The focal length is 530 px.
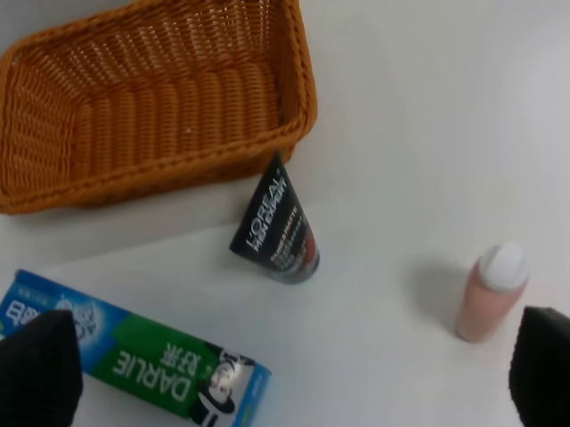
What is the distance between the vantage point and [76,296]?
45.7 cm

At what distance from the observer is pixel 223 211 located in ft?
1.66

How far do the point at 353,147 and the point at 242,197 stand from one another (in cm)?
11.4

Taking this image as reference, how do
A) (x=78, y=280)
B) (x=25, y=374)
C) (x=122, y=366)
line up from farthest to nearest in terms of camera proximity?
(x=78, y=280) → (x=122, y=366) → (x=25, y=374)

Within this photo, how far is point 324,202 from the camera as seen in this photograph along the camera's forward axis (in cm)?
48.6

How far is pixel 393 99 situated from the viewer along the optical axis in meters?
0.51

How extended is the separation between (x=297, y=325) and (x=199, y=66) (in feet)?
0.93

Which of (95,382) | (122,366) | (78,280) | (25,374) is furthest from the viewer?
(78,280)

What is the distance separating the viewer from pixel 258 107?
526 mm

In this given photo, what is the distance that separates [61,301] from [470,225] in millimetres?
348

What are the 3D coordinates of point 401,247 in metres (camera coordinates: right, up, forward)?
(0.099, -0.026, 0.453)

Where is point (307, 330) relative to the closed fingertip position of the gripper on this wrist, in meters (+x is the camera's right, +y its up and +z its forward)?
(0.015, -0.063, 0.324)

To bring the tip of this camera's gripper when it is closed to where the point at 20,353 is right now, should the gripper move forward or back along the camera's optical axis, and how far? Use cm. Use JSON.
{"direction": "back", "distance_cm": 2.6}

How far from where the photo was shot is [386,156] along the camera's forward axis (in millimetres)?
491

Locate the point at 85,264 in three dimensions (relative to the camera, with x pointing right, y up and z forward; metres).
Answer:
(-0.189, -0.046, 0.517)

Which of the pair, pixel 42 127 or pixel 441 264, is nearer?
pixel 441 264

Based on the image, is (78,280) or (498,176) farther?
(78,280)

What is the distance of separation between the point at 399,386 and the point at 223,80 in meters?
0.34

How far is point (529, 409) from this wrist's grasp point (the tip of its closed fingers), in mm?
49

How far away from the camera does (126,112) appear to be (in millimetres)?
560

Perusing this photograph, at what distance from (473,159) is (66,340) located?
0.42m

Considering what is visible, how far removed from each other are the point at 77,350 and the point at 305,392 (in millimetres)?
330

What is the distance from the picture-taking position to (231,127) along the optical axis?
0.52 metres

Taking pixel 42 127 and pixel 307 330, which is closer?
pixel 307 330

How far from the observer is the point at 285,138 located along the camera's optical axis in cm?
41.5

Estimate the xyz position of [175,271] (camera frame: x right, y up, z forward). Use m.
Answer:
(-0.100, -0.050, 0.493)

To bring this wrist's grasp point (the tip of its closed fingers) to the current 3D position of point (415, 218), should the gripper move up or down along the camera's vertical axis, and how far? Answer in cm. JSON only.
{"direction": "up", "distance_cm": 3.0}
